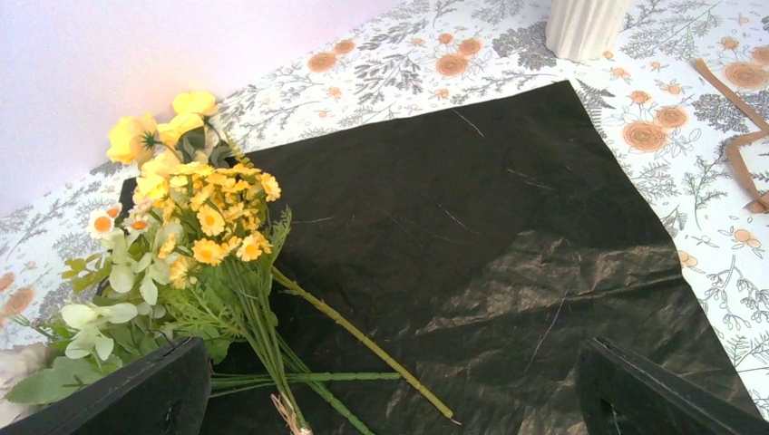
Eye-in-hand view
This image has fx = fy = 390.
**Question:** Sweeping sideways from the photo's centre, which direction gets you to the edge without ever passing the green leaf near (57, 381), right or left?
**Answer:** right

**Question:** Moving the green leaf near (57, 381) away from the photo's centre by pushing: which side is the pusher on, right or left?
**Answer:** right

